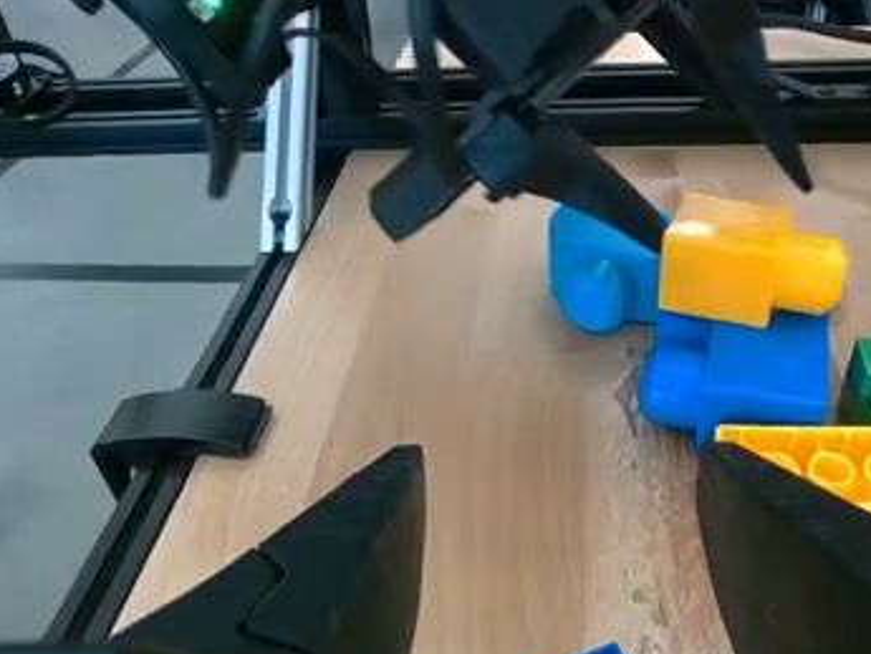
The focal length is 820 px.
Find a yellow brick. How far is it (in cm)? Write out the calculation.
Pixel: (748, 268)
Edges: (662, 249), (843, 279)
Size in pixels = √((843 - 662)² + (279 - 249)²) = 183 px
True size ≈ 5.9 cm
Depth = focal length × true size / size in pixels = 820 × 5.9 / 183 = 26.4 cm
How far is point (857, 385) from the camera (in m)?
0.263
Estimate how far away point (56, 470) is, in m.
1.436
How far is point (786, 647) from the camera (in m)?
0.080
